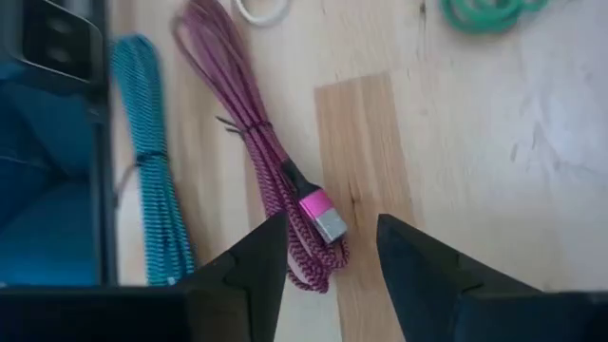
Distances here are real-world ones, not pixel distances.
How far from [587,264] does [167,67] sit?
0.242 m

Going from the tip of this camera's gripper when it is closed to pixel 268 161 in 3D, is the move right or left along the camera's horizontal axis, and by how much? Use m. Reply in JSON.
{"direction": "left", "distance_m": 0.029}

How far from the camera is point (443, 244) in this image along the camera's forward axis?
0.257ft

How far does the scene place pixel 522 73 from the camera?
124mm

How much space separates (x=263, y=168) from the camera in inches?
6.13

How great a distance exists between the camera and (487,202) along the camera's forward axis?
0.414 ft

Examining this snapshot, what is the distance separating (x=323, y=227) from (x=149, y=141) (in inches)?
5.02

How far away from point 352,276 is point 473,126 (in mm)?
86

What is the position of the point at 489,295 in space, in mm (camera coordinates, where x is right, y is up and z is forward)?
(32, -21, 53)

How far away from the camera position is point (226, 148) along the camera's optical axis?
0.599 feet

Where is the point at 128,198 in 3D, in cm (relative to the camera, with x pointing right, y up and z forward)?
(-12.3, -1.8, 21.3)

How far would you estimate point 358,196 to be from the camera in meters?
0.148

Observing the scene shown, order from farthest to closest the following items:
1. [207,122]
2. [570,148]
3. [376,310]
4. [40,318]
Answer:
[207,122]
[376,310]
[570,148]
[40,318]

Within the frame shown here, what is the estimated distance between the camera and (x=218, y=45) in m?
0.173

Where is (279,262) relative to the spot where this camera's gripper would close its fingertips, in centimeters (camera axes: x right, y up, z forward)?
(-1.8, -0.7, -2.1)

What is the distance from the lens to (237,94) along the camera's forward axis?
16.5 centimetres

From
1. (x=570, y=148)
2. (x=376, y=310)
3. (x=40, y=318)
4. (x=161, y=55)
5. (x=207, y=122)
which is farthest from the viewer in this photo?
(x=161, y=55)

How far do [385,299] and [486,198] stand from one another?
0.063 metres

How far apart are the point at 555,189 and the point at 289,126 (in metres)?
0.119

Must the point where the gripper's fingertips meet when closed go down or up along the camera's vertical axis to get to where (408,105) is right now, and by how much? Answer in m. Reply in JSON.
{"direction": "up", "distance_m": 0.049}

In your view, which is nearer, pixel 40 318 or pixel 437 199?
pixel 40 318

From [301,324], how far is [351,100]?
116 mm

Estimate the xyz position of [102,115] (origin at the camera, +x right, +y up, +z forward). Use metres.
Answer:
(-0.145, 0.040, 0.218)

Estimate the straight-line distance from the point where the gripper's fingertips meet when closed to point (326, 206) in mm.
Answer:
34

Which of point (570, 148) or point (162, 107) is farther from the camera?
point (162, 107)

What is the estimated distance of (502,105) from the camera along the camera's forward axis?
4.97 inches

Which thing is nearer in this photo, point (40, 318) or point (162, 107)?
point (40, 318)
